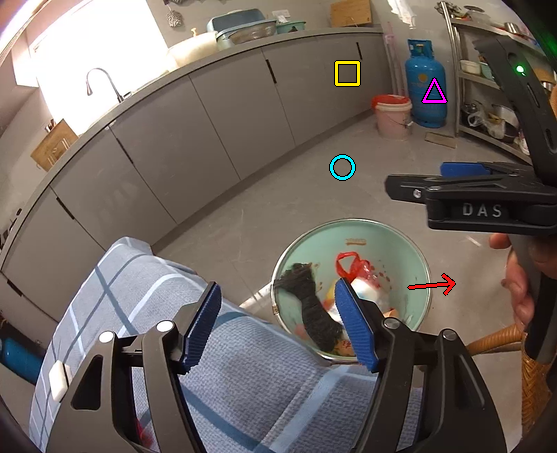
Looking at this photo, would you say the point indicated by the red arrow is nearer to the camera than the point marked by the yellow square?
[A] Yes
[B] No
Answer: [A]
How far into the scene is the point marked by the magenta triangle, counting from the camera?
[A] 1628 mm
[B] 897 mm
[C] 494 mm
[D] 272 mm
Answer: [B]
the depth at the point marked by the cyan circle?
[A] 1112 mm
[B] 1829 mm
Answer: [A]
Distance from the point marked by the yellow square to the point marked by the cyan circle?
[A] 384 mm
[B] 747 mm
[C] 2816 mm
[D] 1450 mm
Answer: [B]
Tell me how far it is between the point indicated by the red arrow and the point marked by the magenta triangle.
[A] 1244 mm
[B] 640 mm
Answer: [A]
